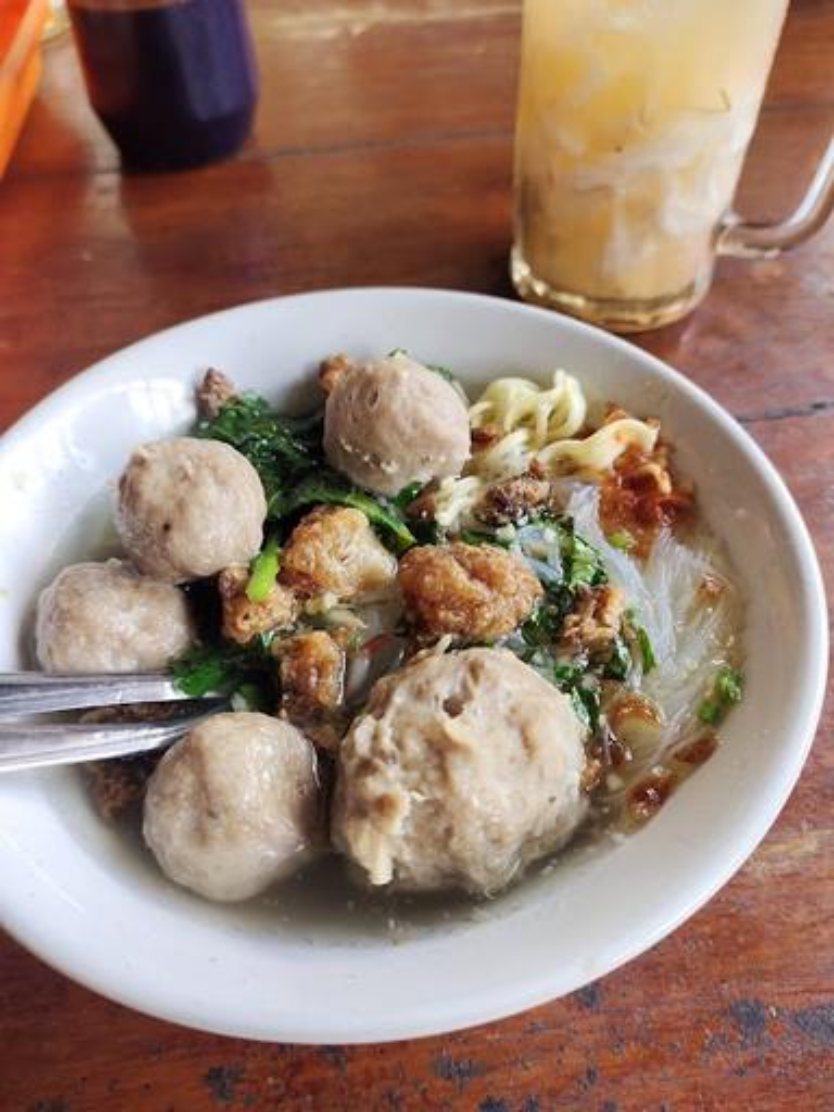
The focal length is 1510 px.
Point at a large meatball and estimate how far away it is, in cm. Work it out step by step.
Pixel: (459, 774)
Opposite edges: (348, 854), (565, 696)
Apparent size = sqrt((565 - 348)^2 + (854 - 696)^2) = 268 px
True size ≈ 5.7 cm
Distance from the camera = focal length * true size / apparent size = 1510 * 5.7 / 268 = 32.1 cm
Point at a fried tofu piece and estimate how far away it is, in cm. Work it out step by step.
Pixel: (468, 591)
Opposite edges: (400, 585), (541, 596)
Apparent size = sqrt((541 - 400)^2 + (596 - 585)^2) = 141 px
True size ≈ 3.4 cm
Distance from the camera = focal length * true size / apparent size = 1510 * 3.4 / 141 = 36.4 cm
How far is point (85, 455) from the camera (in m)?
0.39
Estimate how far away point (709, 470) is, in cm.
38.4
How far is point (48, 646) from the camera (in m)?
0.35
